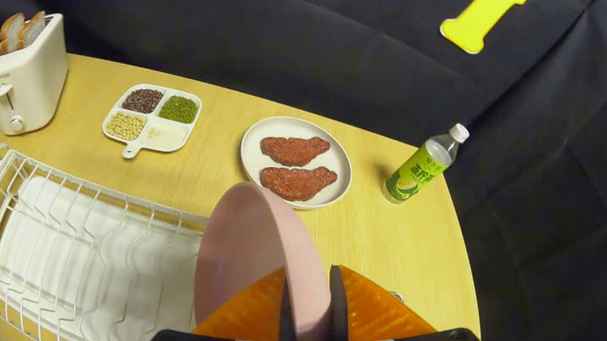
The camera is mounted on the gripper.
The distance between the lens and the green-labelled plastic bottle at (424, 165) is 43.5 cm.
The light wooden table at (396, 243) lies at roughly 45.5 cm from the camera.
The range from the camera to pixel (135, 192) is 33.9 cm.
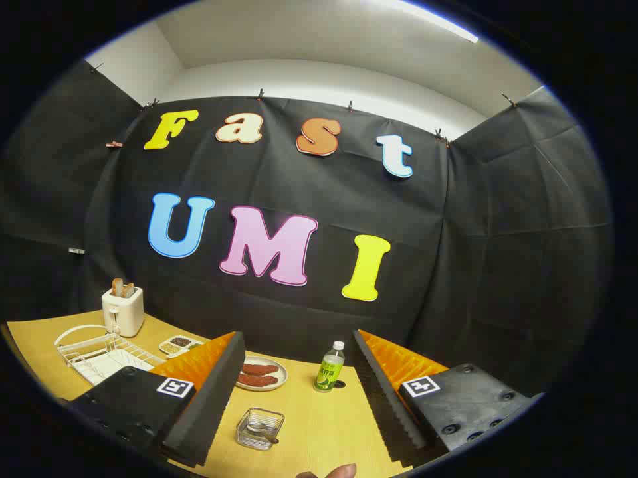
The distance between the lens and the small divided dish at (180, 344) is 54.9 cm.
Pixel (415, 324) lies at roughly 90.2 cm from the camera.
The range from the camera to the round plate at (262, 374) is 51.5 cm.
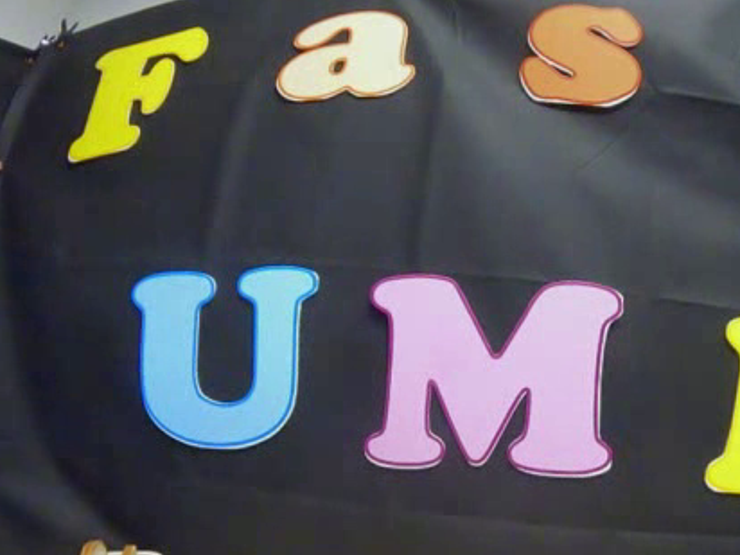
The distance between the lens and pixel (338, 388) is 85.0 cm.
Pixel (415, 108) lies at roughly 89.6 cm from the camera.
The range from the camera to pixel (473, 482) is 78.1 cm.
